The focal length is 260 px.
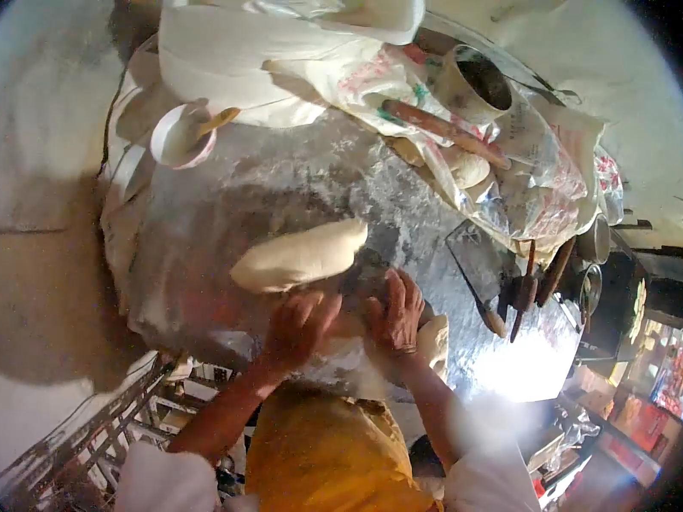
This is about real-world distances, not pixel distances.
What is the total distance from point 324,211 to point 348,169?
94 mm

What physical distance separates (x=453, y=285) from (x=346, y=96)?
428mm

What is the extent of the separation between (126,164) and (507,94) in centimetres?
84.1

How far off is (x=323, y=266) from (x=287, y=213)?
13.3cm

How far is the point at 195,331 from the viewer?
0.49m

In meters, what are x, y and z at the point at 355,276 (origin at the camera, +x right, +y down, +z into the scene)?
(0.026, 0.037, 0.484)

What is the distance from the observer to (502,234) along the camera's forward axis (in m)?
0.51

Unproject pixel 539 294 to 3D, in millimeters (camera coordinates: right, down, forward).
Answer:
(538, 99, 553)

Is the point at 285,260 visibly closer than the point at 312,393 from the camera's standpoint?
Yes

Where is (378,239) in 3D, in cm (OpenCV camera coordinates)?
(7.0, -3.2, 49.6)

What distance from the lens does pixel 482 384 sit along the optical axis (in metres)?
0.54

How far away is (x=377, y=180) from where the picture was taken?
48.9 centimetres

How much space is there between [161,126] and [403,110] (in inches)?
17.50

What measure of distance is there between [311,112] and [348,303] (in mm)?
370

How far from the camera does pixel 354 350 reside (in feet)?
1.61

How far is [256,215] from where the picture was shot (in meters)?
0.47

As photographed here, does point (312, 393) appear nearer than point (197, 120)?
No

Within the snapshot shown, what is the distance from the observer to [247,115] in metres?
0.41

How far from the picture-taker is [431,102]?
409 mm

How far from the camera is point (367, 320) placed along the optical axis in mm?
476
